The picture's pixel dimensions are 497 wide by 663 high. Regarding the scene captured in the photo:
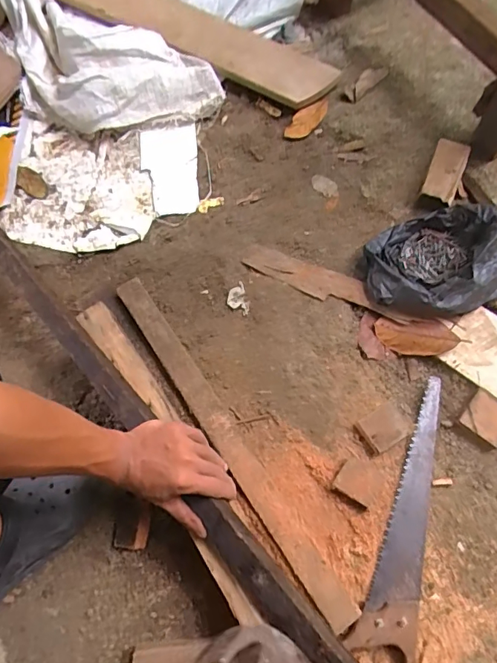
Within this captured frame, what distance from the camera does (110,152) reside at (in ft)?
2.831

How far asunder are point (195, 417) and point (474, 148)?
66.4 cm

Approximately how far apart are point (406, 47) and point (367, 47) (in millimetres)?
76

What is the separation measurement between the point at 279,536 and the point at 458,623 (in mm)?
244

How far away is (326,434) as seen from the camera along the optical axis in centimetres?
66.6

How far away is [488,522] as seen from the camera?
0.618m

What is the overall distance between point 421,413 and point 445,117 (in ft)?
1.810

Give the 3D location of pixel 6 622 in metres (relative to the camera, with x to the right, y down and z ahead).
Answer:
(-0.301, 0.362, 0.588)

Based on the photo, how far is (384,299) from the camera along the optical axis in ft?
2.309

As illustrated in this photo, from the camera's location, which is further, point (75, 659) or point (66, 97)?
point (66, 97)

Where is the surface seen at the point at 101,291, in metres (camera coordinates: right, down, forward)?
(-0.235, -0.063, 0.757)

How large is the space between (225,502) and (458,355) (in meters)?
0.403

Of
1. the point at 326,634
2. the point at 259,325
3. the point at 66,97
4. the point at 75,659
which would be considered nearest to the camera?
the point at 326,634

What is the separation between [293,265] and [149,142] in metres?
0.362

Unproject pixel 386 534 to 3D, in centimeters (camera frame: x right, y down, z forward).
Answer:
(17.7, 26.1, 60.8)

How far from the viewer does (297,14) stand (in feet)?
3.260

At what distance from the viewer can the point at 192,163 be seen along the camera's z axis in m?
0.847

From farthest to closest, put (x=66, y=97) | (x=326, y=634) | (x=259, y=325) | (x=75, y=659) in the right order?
1. (x=66, y=97)
2. (x=259, y=325)
3. (x=75, y=659)
4. (x=326, y=634)

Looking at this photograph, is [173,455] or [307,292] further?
[307,292]

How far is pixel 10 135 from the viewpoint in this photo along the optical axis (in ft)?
2.858

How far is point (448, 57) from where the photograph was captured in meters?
0.912

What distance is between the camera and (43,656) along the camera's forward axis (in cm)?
57.4

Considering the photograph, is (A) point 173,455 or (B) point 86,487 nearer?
(A) point 173,455
